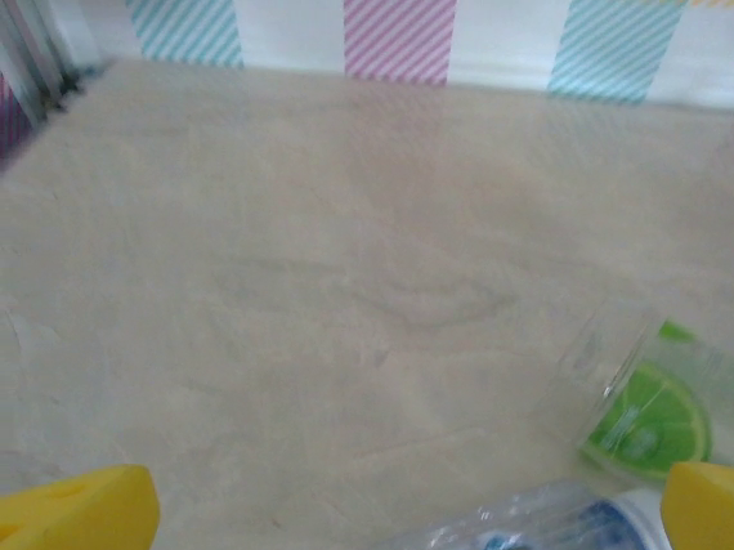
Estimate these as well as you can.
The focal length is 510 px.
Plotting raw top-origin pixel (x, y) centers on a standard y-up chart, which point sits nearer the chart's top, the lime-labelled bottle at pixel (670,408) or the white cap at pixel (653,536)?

the white cap

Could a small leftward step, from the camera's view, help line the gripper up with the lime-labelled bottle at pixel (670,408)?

no

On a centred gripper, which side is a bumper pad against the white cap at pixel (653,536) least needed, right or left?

left

